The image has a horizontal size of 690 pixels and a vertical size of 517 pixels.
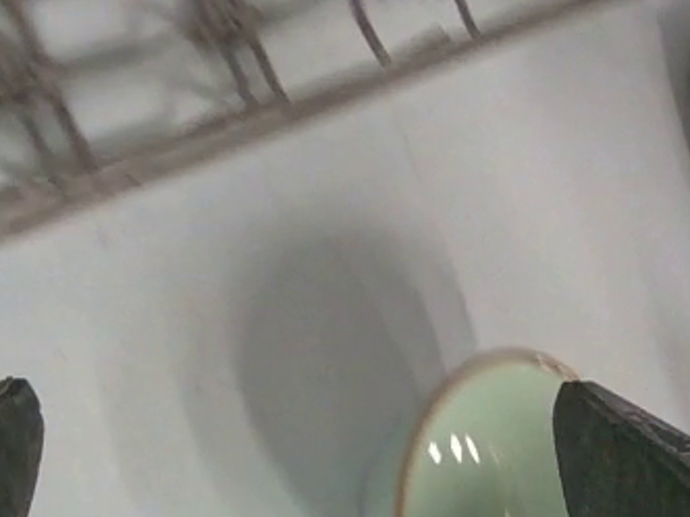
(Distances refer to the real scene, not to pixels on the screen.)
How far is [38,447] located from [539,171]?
1.126ft

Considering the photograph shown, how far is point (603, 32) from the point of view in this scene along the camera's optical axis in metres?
0.499

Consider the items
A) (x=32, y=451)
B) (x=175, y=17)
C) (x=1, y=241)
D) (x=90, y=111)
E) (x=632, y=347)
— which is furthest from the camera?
(x=632, y=347)

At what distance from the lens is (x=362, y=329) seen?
0.365 m

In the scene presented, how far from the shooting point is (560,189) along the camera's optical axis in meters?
0.455

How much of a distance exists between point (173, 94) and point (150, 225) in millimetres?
50

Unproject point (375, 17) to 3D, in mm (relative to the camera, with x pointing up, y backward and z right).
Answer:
(105, -396, 12)

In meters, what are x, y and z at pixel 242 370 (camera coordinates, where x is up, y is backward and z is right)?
(-0.041, -0.327, -0.038)

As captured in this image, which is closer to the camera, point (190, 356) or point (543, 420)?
point (190, 356)

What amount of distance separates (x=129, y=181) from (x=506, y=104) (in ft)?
0.673

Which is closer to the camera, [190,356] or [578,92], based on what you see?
[190,356]

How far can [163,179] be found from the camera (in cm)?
32.1

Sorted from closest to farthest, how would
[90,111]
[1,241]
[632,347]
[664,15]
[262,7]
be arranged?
[1,241] < [90,111] < [262,7] < [632,347] < [664,15]

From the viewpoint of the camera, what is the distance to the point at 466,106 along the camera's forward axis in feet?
1.390

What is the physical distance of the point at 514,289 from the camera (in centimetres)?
42.4

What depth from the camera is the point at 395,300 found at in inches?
14.86

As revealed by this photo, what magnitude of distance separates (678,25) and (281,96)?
0.990 ft

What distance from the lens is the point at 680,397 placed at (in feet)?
1.606

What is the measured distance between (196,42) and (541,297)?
20.5 cm

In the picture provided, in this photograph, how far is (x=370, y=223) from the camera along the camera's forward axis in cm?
37.7

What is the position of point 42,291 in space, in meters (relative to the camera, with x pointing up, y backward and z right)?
(-0.011, -0.287, -0.099)

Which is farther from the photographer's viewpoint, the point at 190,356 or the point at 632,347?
the point at 632,347

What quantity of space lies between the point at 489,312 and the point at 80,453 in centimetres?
20.1
